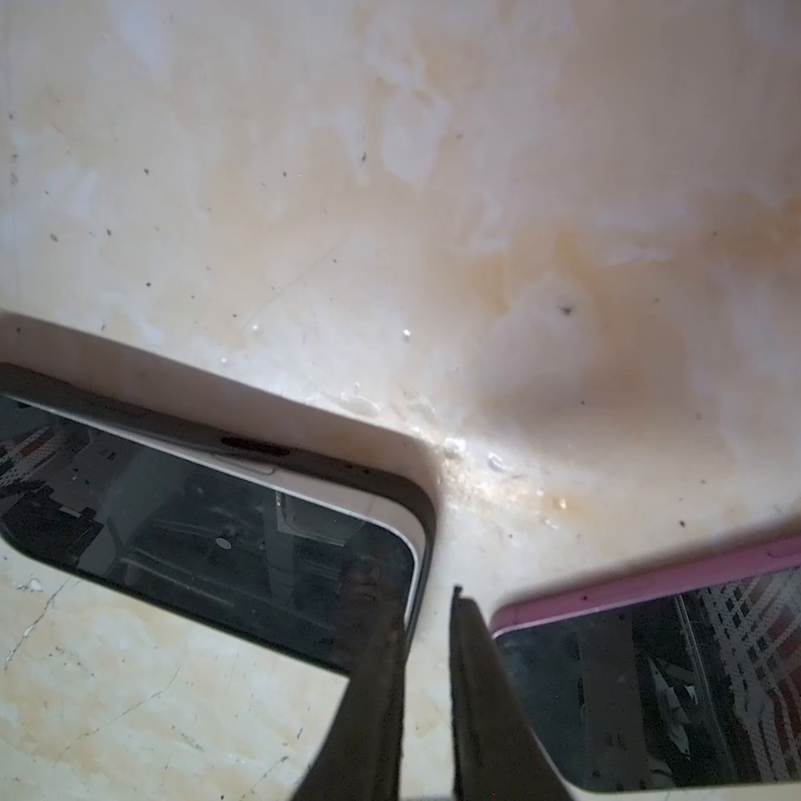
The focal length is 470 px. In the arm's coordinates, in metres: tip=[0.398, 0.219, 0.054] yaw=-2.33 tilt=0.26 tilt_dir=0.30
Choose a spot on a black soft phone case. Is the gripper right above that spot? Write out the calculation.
Black soft phone case: pixel (4, 378)
Going straight down, the gripper lands at: (452, 518)
Offset right in the picture ~ -0.135 m
Offset up in the picture ~ 0.032 m
Picture right, in the arm's axes = (cos(yaw), sin(yaw)) = (cos(-2.33), sin(-2.33)) = (-0.688, -0.725)
Picture up, in the arm's axes = (-sin(yaw), cos(yaw)) = (0.725, -0.688)
Move = offset right * picture right + offset up * picture up = -0.135 * (-0.688, -0.725) + 0.032 * (0.725, -0.688) = (0.116, 0.076) m
Target = tip + move = (0.398, 0.219) + (0.116, 0.076) = (0.514, 0.295) m
Distance to move = sqrt(0.116**2 + 0.076**2) = 0.139 m
Lined up (within 0.02 m)? 0.139 >= 0.02, so no
